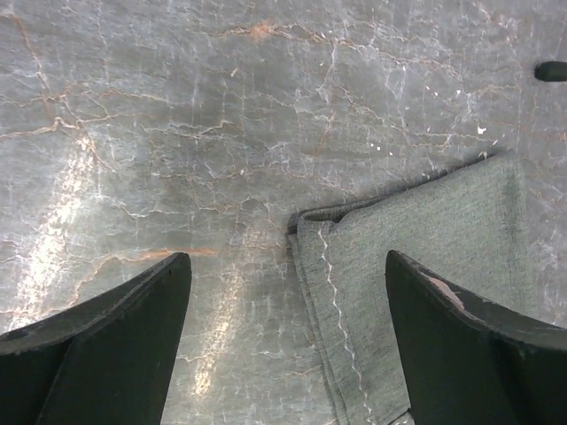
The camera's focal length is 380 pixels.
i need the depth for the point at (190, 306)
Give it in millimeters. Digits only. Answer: 291
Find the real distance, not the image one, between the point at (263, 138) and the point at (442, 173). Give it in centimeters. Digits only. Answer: 17.8
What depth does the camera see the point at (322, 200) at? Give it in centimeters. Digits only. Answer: 31.8
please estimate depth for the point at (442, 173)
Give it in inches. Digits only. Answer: 14.1
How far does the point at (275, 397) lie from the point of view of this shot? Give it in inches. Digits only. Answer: 12.9
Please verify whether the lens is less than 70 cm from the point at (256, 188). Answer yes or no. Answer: yes
